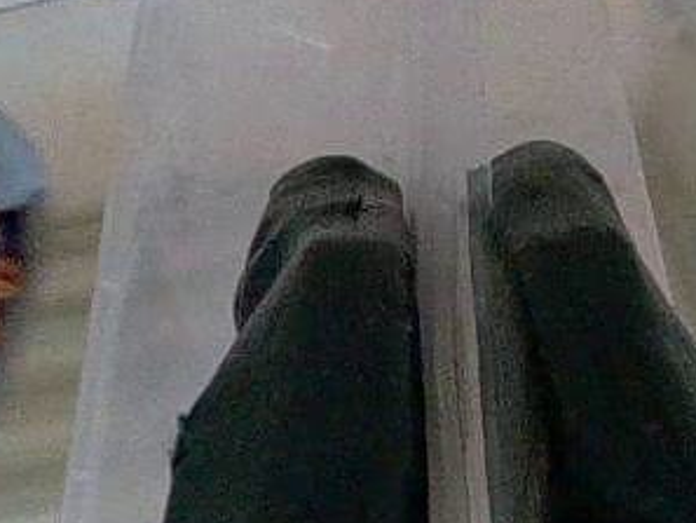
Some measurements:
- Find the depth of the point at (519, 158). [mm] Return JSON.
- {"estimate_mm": 90}
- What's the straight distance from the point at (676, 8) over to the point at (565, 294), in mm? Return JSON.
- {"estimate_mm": 268}
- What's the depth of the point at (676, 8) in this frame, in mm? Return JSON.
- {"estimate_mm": 306}
